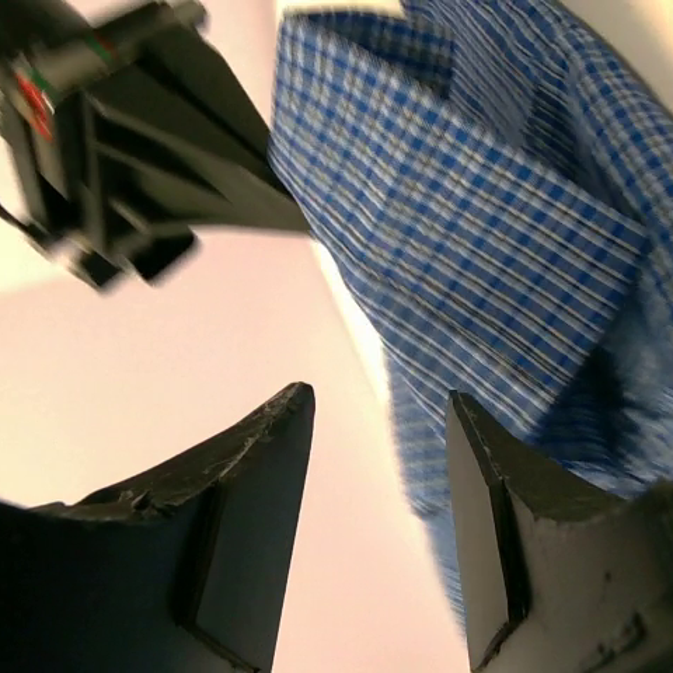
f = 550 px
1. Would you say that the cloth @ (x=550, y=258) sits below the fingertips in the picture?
Nope
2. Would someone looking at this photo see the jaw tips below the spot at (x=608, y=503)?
Nope
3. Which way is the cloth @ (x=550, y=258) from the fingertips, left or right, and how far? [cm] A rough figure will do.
Right by 5cm
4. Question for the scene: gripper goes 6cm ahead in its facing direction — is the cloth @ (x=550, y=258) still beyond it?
Nope
